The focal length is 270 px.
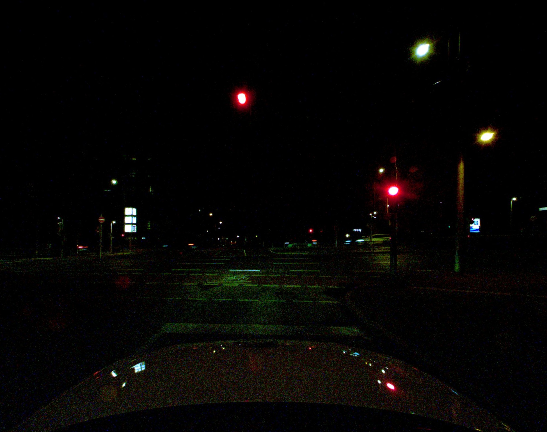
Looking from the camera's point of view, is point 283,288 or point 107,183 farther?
point 107,183

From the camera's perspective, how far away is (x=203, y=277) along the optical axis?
10.5m

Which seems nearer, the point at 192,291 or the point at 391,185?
the point at 192,291

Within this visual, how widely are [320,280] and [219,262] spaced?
891 centimetres

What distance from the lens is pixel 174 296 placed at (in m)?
7.04

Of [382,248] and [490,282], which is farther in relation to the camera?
[382,248]

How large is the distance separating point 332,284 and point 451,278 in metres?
4.00

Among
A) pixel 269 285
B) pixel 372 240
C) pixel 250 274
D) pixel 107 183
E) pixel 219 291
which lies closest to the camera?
pixel 219 291

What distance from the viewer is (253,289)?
8.24 m

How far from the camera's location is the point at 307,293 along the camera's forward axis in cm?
784

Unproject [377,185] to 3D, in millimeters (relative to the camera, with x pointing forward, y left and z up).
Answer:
(51289, -18552, 5333)

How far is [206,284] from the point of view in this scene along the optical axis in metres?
8.88

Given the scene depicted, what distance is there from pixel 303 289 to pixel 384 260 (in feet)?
37.8

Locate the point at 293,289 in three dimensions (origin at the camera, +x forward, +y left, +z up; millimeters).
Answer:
(8418, -627, -2248)

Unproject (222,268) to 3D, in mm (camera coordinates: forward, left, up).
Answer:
(13601, 2625, -2664)

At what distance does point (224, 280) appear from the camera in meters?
9.88

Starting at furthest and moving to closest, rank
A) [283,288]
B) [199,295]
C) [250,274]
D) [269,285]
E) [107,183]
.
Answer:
[107,183]
[250,274]
[269,285]
[283,288]
[199,295]

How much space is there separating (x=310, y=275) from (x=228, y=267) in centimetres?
507

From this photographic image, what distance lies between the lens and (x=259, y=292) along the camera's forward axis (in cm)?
774

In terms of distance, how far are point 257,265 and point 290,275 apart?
15.1ft

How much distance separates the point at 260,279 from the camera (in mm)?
10258

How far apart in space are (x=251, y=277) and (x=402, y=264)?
931 centimetres

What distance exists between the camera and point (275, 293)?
7.73 metres
